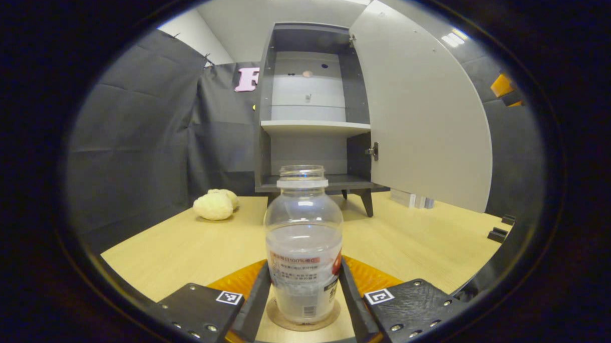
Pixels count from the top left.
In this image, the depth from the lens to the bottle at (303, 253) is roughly 95 mm.
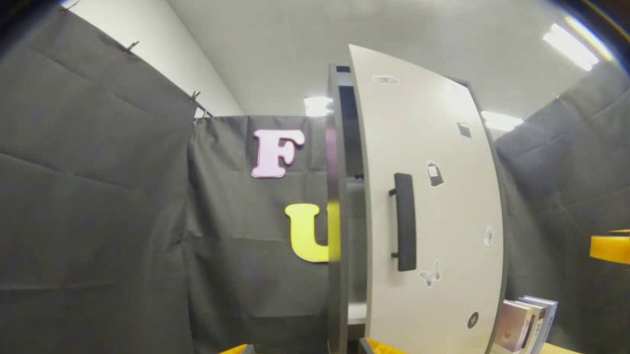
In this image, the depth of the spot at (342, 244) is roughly 451 mm.
